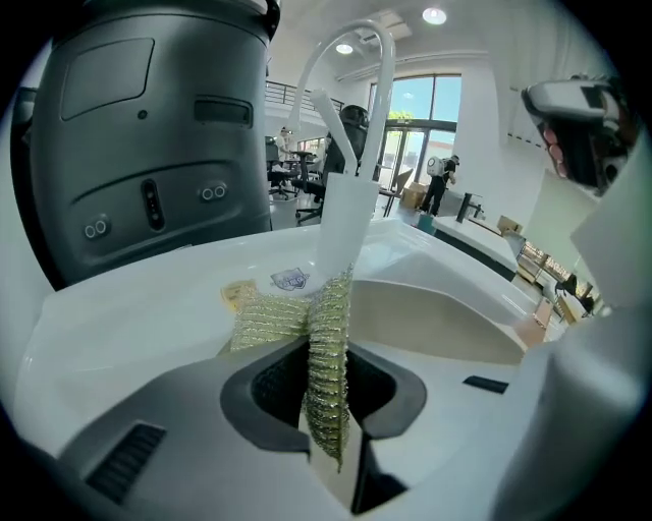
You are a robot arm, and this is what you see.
camera depth of the faucet @ (350,153) (centimeters)	14.3
depth to point (446,285) (centimeters)	22.0
point (453,276)/point (309,216) closer to camera	point (453,276)
distance the faucet @ (350,153) to point (212,251) (centimeters)	19.0
